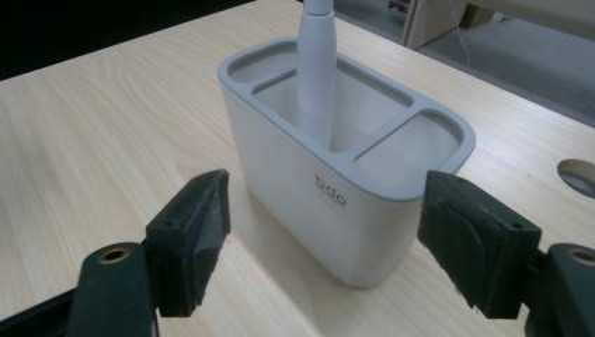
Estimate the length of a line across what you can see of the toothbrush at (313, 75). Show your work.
Physical size ≈ 2.2 cm
Edge pixels: (296, 75), (334, 75)
Apparent size = 334 − 296 = 38 px
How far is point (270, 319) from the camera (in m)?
0.200
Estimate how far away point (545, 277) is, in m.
0.061
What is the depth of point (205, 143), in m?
0.304
